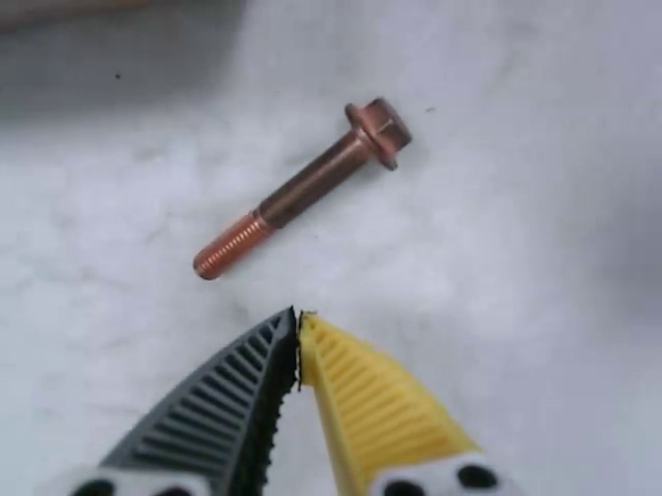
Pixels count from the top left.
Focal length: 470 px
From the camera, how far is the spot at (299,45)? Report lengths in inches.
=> around 4.9 in
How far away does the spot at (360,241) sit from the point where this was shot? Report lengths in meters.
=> around 0.147 m
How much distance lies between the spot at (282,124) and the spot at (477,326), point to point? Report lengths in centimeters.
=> around 9.2 cm
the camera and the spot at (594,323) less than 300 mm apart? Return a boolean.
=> true
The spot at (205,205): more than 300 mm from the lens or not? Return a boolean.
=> false
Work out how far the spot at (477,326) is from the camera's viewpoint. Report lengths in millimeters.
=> around 158 mm
